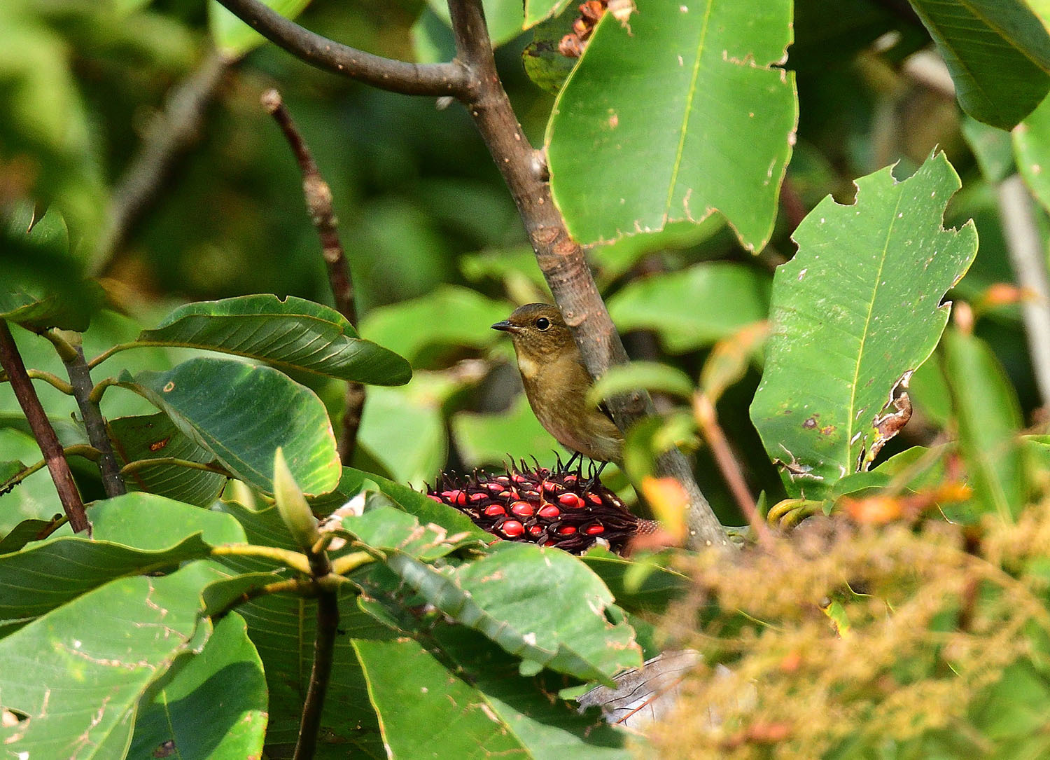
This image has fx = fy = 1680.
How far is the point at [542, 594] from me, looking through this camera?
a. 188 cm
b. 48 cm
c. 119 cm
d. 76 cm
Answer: d. 76 cm
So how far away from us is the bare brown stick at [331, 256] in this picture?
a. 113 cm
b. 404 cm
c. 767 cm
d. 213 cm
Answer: a. 113 cm
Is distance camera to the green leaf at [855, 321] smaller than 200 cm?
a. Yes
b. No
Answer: a. Yes
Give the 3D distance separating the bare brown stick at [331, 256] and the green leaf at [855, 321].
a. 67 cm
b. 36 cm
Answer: b. 36 cm
